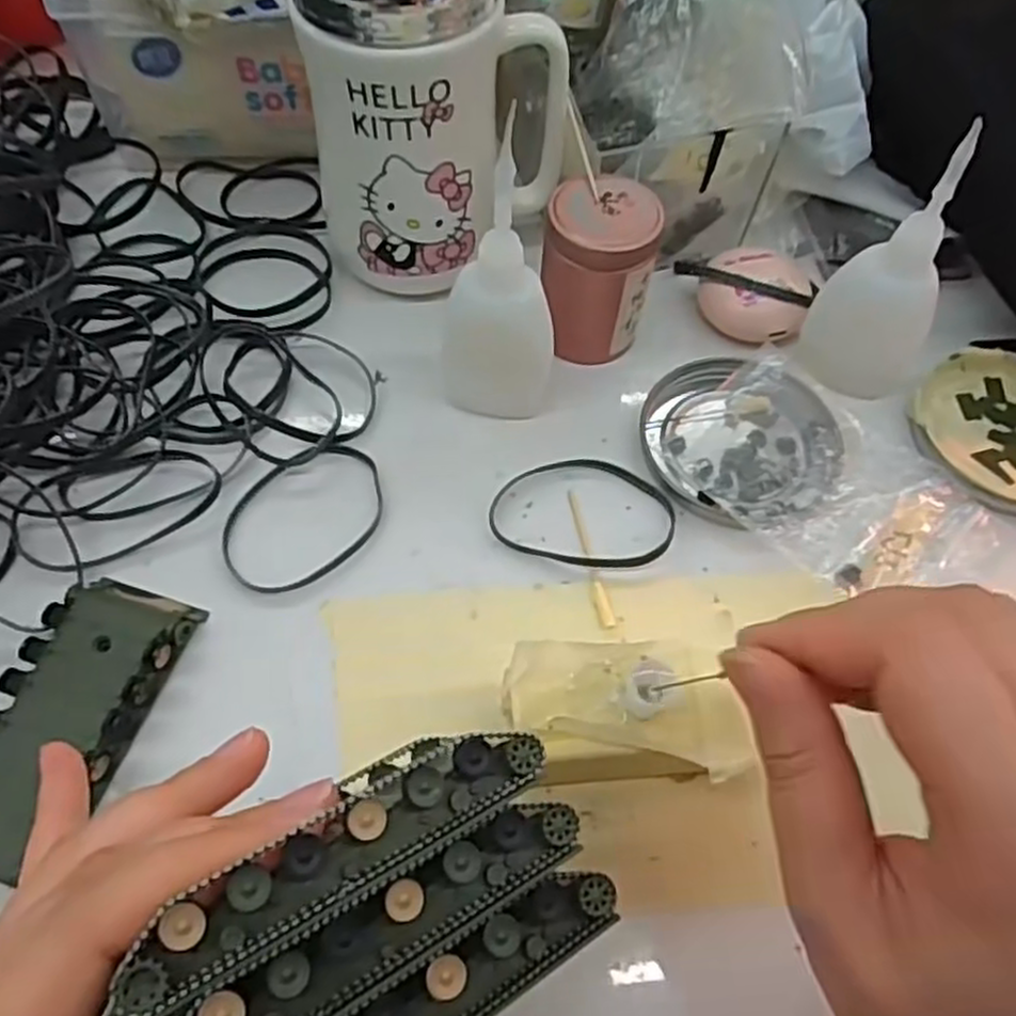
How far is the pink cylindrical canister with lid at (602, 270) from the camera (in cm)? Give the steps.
Edge pixels: (609, 174), (586, 365)
Real size ~ 7.9 cm
Size in pixels = sqrt((609 - 586)**2 + (365 - 174)**2) = 192 px
Focal length ~ 820 px
Distance = focal length * real size / size in pixels = 820 * 7.9 / 192 = 33.7 cm
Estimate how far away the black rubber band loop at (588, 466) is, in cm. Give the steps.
Edge pixels: (494, 495), (673, 539)
Real size ~ 7.1 cm
Size in pixels = sqrt((673 - 494)**2 + (539 - 495)**2) = 184 px
Distance = focal length * real size / size in pixels = 820 * 7.1 / 184 = 31.6 cm
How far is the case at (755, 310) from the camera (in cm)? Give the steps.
Edge pixels: (696, 292), (810, 292)
Real size ~ 5.1 cm
Size in pixels = 810 - 696 = 114 px
Distance = focal length * real size / size in pixels = 820 * 5.1 / 114 = 36.7 cm
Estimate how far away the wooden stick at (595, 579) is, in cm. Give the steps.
Edge pixels: (570, 490), (610, 629)
Real size ~ 5.4 cm
Size in pixels = sqrt((610 - 570)**2 + (629 - 490)**2) = 145 px
Distance = focal length * real size / size in pixels = 820 * 5.4 / 145 = 30.5 cm
